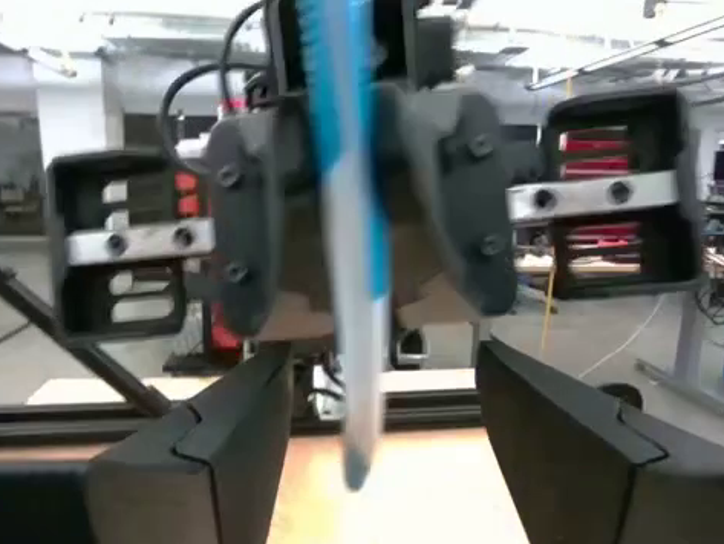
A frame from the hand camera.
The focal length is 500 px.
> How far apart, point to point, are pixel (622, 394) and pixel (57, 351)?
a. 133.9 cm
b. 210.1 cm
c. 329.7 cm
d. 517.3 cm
c
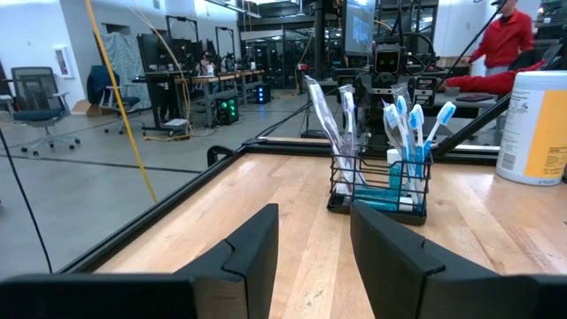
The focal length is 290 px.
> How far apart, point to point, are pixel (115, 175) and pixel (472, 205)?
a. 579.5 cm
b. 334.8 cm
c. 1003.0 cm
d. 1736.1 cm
b
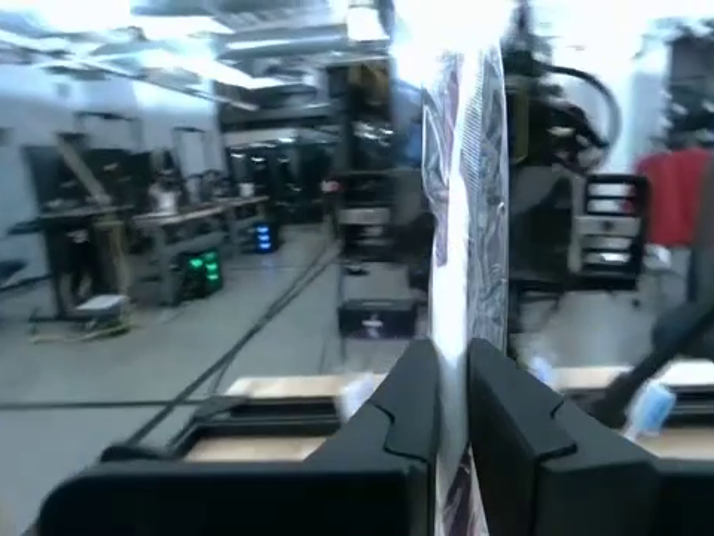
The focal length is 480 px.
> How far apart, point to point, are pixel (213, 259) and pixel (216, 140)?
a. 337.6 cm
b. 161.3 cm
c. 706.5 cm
b
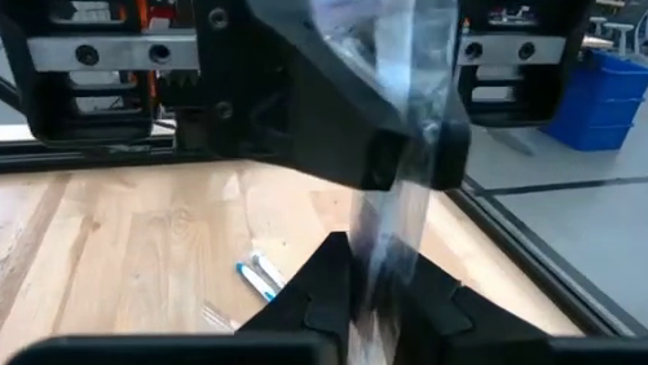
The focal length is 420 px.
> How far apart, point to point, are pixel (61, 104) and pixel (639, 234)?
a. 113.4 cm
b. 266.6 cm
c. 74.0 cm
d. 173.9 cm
b
